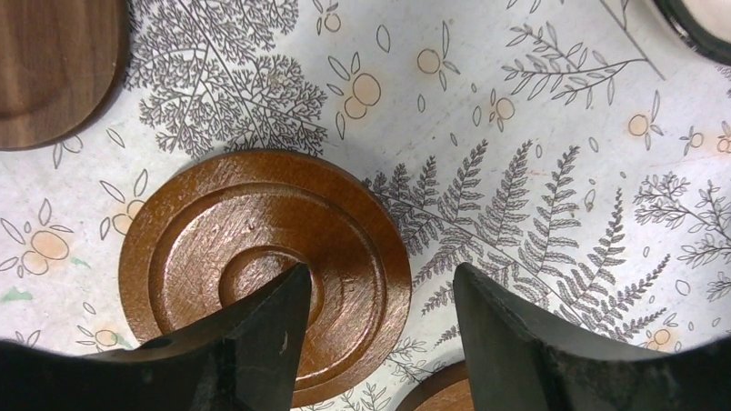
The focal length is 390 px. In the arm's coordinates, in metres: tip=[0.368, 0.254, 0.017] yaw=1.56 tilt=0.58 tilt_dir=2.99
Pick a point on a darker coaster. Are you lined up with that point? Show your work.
Darker coaster: pixel (260, 211)
Where the gripper would land: (381, 269)
Error right in the image ≈ -0.043 m
Error up in the image ≈ 0.025 m
Image right, in the arm's axes = (cos(yaw), sin(yaw)) = (cos(1.56), sin(1.56)) = (0.011, 1.000)
Image up, in the arm's axes = (-sin(yaw), cos(yaw)) = (-1.000, 0.011)
Move = error right × image right + error up × image up = -0.043 × (0.011, 1.000) + 0.025 × (-1.000, 0.011) = (-0.025, -0.043) m
Goal = tip + move = (0.368, 0.254) + (-0.025, -0.043) = (0.343, 0.211) m
Length of the move = √((-0.025)² + (-0.043)²) = 0.050 m
Lined up (within 0.02 m)? 0.050 ≥ 0.02, so no
